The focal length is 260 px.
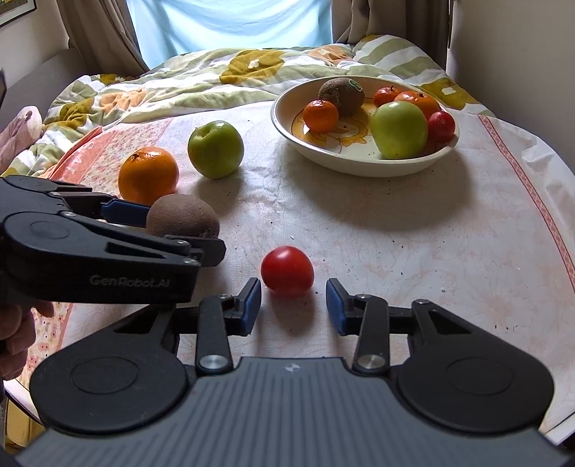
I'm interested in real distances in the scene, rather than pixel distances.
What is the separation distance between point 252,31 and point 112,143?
1.27m

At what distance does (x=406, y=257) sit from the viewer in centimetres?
17.8

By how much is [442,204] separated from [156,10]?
1737 mm

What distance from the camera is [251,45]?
1.26 m

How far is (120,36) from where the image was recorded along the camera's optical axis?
100.7 centimetres

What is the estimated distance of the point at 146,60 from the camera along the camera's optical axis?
1.26 meters

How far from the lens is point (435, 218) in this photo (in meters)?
0.20

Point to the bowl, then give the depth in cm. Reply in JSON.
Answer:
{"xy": [359, 166], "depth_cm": 20.1}

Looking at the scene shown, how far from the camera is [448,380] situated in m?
0.04

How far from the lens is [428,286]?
0.528 ft

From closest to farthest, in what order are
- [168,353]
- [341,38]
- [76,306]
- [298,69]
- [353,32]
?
[168,353]
[76,306]
[298,69]
[353,32]
[341,38]

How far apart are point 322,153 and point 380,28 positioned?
1138 millimetres

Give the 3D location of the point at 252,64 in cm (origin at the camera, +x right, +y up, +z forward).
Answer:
(-14.1, 57.5, 86.1)

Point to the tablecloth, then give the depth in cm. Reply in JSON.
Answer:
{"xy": [413, 234], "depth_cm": 19.0}

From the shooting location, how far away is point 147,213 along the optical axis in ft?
0.62

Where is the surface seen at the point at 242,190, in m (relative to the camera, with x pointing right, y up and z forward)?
(-0.042, 0.027, 0.235)

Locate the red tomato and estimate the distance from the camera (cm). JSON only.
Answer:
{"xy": [286, 271], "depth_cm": 13.4}

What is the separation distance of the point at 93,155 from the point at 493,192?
528 mm

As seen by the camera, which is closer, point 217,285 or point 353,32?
point 217,285

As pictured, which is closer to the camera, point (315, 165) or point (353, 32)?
point (315, 165)

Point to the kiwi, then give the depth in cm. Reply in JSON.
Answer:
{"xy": [181, 215], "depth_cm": 16.4}
